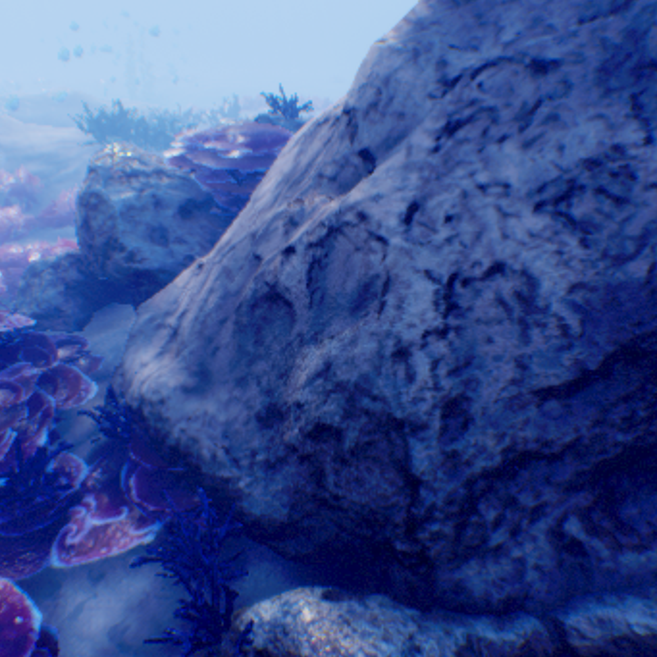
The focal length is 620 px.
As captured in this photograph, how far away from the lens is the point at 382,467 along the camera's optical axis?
3627mm

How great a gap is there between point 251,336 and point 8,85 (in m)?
50.8

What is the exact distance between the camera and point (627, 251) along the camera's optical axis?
3490mm

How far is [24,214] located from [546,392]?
11057 mm

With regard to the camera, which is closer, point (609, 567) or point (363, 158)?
point (609, 567)

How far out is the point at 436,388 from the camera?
353 cm

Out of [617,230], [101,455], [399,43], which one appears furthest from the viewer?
[101,455]

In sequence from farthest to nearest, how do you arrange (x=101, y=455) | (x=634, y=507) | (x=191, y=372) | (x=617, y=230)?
1. (x=101, y=455)
2. (x=191, y=372)
3. (x=634, y=507)
4. (x=617, y=230)

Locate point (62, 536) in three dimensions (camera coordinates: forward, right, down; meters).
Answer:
(4.42, -1.93, 1.50)

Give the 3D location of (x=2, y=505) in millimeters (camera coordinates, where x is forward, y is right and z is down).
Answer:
(4129, -2212, 1195)

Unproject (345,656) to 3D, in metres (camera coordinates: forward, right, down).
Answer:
(3.22, 0.08, 1.68)

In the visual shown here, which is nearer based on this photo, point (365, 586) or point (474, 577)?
point (474, 577)

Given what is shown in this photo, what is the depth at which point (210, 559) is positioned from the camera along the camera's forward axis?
13.6ft

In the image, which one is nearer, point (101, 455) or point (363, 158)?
point (363, 158)

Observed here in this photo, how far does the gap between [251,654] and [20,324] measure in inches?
141

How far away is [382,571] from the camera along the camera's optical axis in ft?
12.7

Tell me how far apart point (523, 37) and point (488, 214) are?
1235 millimetres

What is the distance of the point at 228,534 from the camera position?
447 cm

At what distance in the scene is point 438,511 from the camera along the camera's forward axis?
3.59 metres

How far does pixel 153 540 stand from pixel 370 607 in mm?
1841

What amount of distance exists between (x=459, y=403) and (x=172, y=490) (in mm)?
2332

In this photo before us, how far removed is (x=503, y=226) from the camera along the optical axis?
12.0ft

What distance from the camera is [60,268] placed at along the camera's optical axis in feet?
23.0
